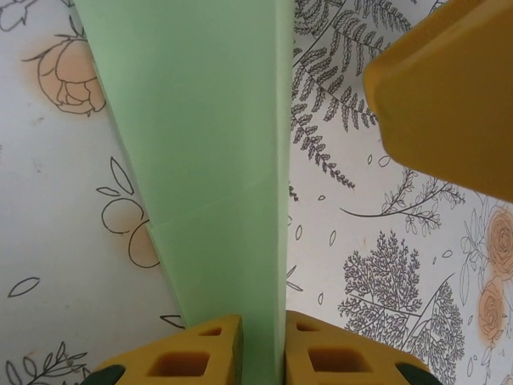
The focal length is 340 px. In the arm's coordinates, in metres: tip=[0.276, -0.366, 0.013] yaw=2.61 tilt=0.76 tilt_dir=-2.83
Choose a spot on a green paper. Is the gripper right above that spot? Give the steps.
Green paper: at (196, 71)
Spot straight below the gripper: (258, 328)
Error right in the picture: about -0.021 m
Error up in the picture: about 0.067 m
Picture right, in the arm's axes = (cos(yaw), sin(yaw)) = (cos(2.61), sin(2.61)) = (-0.862, 0.507)
Picture up, in the arm's axes = (-sin(yaw), cos(yaw)) = (-0.507, -0.862)
Move = error right * picture right + error up * picture up = -0.021 * (-0.862, 0.507) + 0.067 * (-0.507, -0.862) = (-0.016, -0.068) m
Goal = tip + move = (0.276, -0.366) + (-0.016, -0.068) = (0.260, -0.434) m
Distance to move = sqrt((-0.016)^2 + (-0.068)^2) = 0.070 m
Lined up (within 0.02 m)? 0.070 >= 0.02, so no
